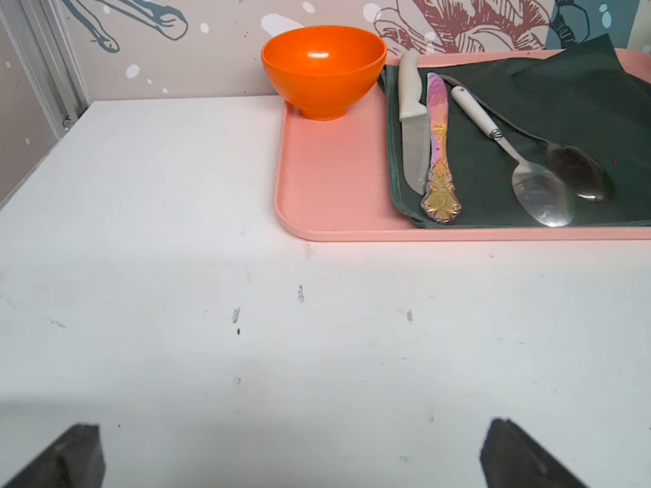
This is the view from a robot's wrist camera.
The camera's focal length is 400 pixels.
> In gripper-forward terms, how far away is the pink tray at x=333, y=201 from the tips, in cm?
roughly 20.6 cm
> Is the gripper's aim off the pink tray by no more than 3 cm?
no
